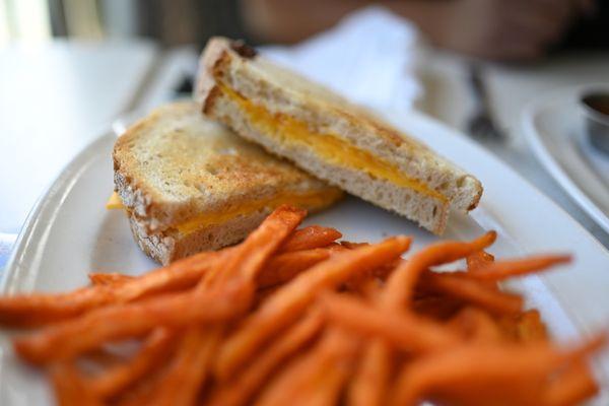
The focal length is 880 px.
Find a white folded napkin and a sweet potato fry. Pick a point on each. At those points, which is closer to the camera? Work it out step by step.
White folded napkin: at (361, 59), depth ≈ 66.1 cm
Sweet potato fry: at (132, 322), depth ≈ 31.1 cm
Comparison: 31.1 < 66.1
Closer to the camera: sweet potato fry
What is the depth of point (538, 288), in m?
0.38
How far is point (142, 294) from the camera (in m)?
0.33
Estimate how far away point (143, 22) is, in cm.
88.8
